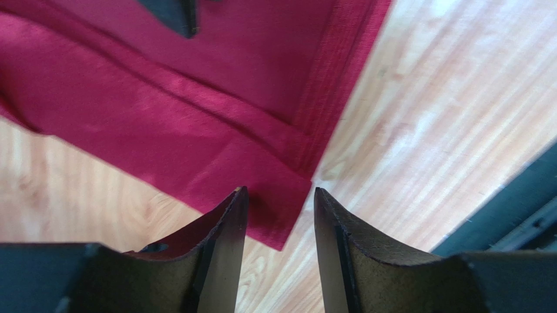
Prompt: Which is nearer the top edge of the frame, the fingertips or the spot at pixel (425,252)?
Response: The fingertips.

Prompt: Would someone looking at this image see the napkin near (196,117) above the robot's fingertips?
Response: Yes.

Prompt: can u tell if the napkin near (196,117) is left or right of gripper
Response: Left.

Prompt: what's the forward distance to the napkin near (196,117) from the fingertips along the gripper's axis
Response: 0.04 m.

